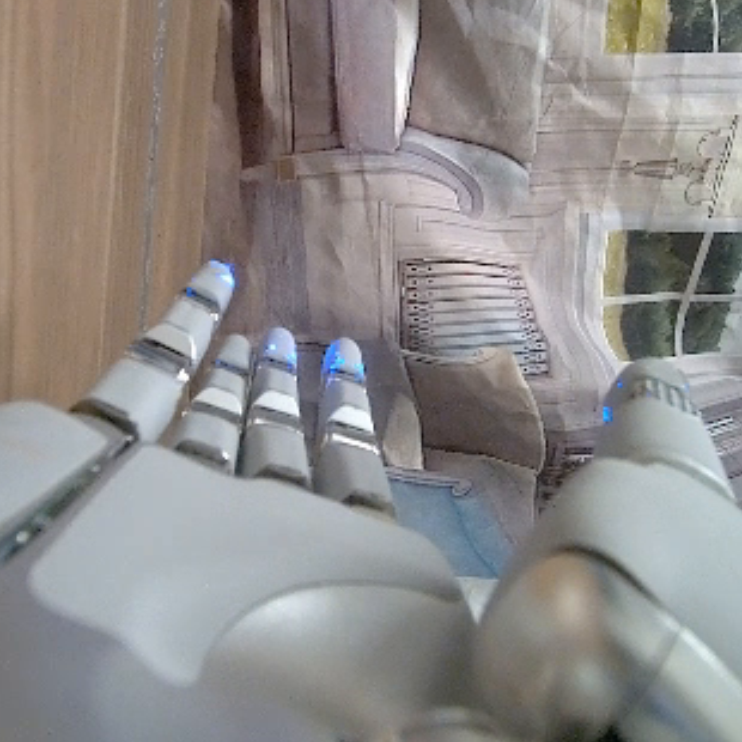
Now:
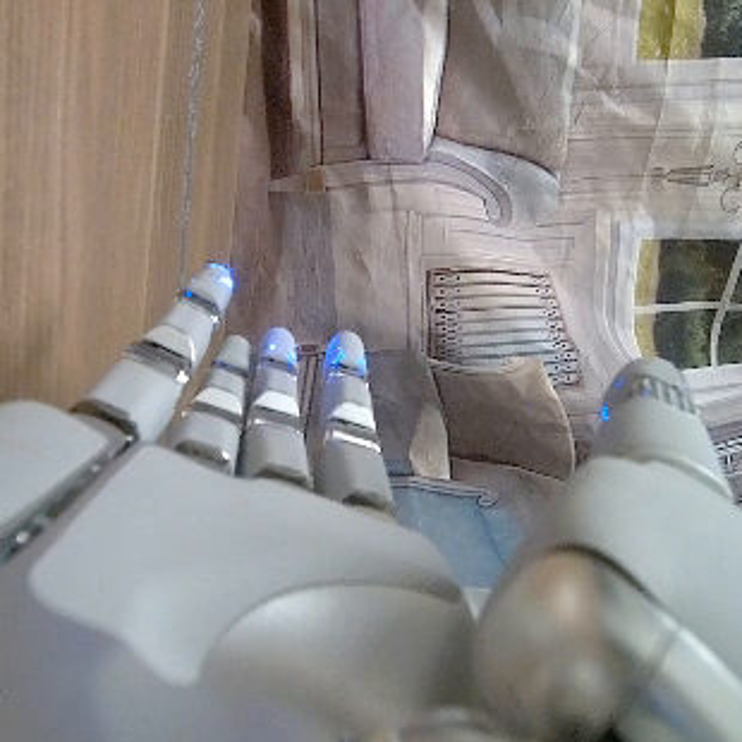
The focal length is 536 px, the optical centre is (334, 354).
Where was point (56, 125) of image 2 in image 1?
[1, 100]
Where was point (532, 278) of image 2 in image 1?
[502, 269]
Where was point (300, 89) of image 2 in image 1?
[271, 77]
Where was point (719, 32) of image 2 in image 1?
[683, 27]
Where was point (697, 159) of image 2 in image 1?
[663, 152]
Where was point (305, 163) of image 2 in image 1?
[276, 152]
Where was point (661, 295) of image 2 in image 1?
[628, 286]
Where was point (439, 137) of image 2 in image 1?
[410, 127]
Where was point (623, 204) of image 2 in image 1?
[591, 196]
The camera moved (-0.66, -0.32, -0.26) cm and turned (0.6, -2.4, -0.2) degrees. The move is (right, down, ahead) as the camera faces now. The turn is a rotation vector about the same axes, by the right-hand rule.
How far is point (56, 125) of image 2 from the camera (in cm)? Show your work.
Match in image 1: (1, 100)
Lens distortion: small, but non-square pixels can throw off triangulation
Depth by eye ≈ 19.1 cm
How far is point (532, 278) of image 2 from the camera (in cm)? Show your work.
Match in image 1: (502, 269)
Lens distortion: small
Corrected for the turn = (502, 269) rotated by (-0.6, 2.4, 0.2) degrees = (527, 274)
Parallax in x = 527 - 532 = -5 px, too small to triangulate
Depth by eye ≈ 65.1 cm
